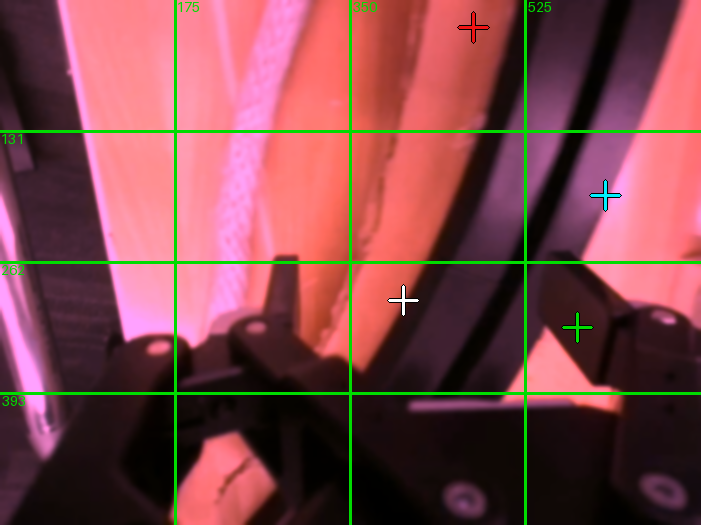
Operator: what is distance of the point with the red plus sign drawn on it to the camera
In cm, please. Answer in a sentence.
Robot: As far as I can tell, the point with the red plus sign drawn on it is 21.2 cm from the camera.
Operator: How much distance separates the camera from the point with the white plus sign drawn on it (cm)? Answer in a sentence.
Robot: The scene depth at the point with the white plus sign drawn on it is 24.3 cm.
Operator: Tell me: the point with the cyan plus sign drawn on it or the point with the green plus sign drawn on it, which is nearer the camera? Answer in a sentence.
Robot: Between the point with the cyan plus sign drawn on it and the point with the green plus sign drawn on it, the one more in the foreground is the point with the green plus sign drawn on it.
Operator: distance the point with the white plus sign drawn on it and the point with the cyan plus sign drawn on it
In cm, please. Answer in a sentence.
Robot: The vector from the point with the white plus sign drawn on it to the point with the cyan plus sign drawn on it has a length of 9.9 cm.
